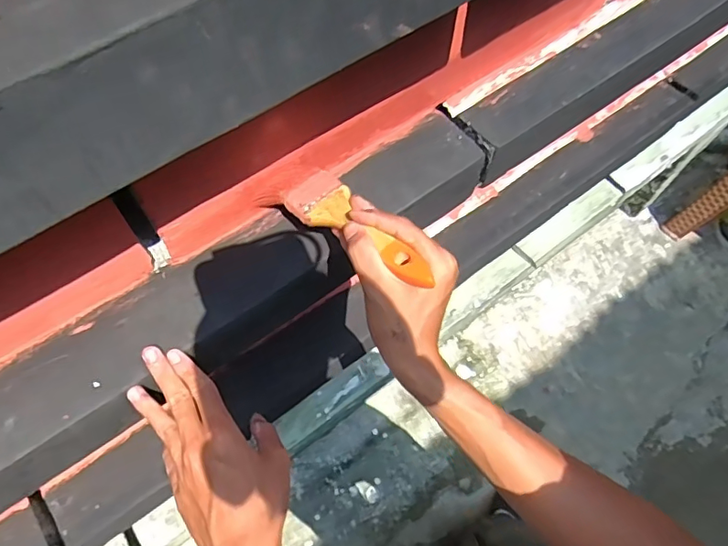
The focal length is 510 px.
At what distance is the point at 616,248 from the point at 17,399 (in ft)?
5.814

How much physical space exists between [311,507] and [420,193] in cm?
112.2

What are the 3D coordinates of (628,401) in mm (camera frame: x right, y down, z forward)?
(777, 378, 1533)

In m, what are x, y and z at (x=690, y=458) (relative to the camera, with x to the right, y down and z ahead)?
(0.933, 0.530, 1.496)

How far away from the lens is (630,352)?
1.590m

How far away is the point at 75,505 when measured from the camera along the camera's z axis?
2.066 ft

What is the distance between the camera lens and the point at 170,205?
1.360 ft

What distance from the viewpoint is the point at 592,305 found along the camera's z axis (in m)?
1.668

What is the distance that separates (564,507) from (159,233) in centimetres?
37.9

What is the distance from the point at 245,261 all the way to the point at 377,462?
1.096 metres

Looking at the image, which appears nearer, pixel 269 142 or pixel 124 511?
pixel 269 142

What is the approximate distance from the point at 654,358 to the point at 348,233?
1.510m

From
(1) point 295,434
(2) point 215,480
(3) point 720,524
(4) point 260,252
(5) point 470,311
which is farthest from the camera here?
(3) point 720,524

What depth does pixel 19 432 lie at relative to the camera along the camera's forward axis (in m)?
0.404

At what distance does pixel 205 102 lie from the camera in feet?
0.843

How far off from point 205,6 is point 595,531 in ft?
1.303

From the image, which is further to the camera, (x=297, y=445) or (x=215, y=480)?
(x=297, y=445)

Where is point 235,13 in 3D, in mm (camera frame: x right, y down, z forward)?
(-58, -118, 231)

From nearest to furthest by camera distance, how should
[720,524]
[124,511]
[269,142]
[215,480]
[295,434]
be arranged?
[215,480], [269,142], [124,511], [295,434], [720,524]

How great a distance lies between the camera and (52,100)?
0.673ft

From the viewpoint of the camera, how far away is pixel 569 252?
1715 mm

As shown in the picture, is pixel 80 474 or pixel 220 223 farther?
pixel 80 474

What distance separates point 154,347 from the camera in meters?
0.423
